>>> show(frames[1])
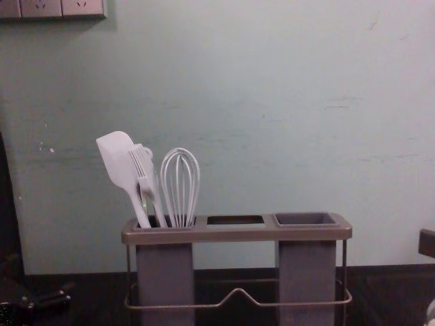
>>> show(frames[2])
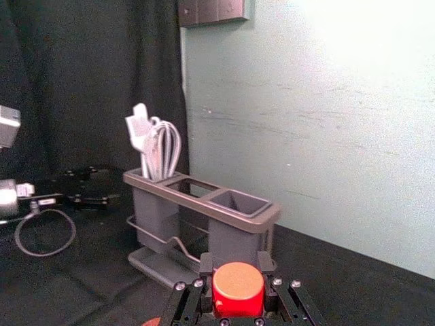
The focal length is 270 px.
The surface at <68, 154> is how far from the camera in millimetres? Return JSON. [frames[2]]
{"answer_mm": 868}

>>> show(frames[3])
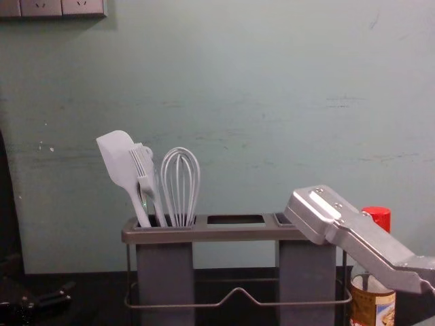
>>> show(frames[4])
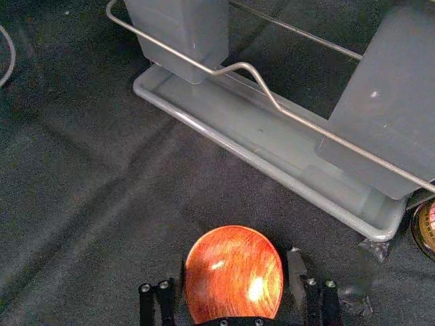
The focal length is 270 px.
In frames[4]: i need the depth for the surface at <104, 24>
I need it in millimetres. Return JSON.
{"answer_mm": 290}

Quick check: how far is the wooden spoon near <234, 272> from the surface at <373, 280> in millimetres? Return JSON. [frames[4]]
{"answer_mm": 97}

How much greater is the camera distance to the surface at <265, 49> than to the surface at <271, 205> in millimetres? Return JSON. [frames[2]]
{"answer_mm": 484}

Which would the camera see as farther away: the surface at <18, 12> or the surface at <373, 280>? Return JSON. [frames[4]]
{"answer": "surface at <18, 12>"}

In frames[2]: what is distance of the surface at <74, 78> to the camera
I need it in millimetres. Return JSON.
{"answer_mm": 810}

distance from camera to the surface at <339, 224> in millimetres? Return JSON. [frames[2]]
{"answer_mm": 793}

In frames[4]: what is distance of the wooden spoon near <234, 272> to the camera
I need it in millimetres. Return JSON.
{"answer_mm": 170}

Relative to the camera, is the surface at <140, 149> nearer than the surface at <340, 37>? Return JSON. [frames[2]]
{"answer": true}

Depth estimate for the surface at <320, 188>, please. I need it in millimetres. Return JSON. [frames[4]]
{"answer_mm": 201}

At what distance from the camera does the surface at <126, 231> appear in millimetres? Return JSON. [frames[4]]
{"answer_mm": 201}

